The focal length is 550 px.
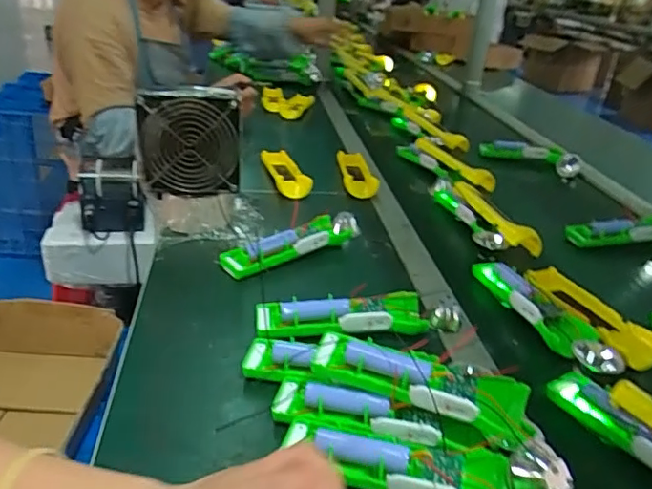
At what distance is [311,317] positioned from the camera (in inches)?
20.52

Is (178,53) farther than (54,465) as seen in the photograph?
Yes

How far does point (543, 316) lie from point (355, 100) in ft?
3.20

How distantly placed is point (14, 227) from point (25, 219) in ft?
0.18

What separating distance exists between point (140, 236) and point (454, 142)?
0.63m

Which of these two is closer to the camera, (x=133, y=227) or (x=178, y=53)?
(x=133, y=227)

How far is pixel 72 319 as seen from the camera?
72.6cm

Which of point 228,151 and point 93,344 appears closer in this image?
point 228,151

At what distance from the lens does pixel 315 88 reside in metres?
1.46

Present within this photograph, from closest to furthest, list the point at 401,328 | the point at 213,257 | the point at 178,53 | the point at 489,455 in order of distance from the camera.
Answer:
the point at 489,455 < the point at 401,328 < the point at 213,257 < the point at 178,53

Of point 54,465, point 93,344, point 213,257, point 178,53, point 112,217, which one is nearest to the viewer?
point 54,465

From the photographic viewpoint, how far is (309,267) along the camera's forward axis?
0.65 meters

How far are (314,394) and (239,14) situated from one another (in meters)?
1.10

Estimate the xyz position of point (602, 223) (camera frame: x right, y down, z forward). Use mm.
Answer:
(389, -30, 774)

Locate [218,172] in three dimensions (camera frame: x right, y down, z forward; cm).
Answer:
(-13.2, -8.8, 67.3)

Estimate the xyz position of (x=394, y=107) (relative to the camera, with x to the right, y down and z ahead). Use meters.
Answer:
(0.160, -0.319, 1.284)

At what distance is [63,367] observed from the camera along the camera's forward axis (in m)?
0.75

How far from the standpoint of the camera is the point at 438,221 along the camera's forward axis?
86.4 centimetres

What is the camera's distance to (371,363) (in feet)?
1.38

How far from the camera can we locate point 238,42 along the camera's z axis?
4.666 feet

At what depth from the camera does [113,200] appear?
100.1 cm

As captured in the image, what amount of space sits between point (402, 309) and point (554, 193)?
27.47 inches

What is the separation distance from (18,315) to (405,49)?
74.27 inches
